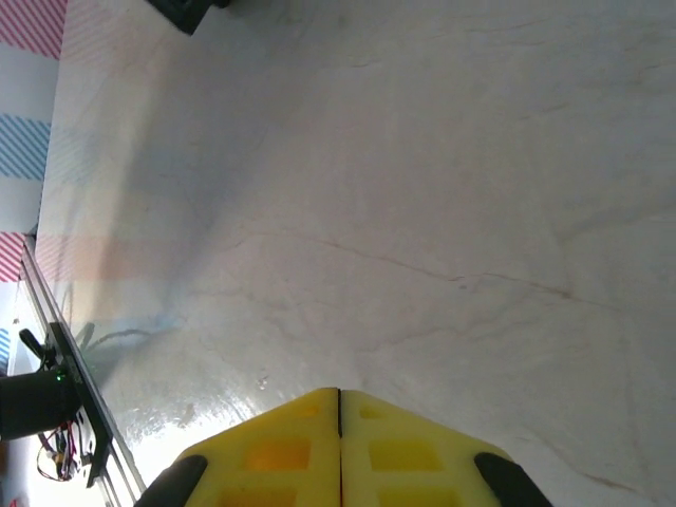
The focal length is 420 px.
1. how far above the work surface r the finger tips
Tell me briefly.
I'd estimate 7.2 cm.
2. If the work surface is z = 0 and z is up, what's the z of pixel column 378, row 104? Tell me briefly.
It's 0.0 cm up.
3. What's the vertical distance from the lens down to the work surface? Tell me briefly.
The camera is at 14.1 cm.
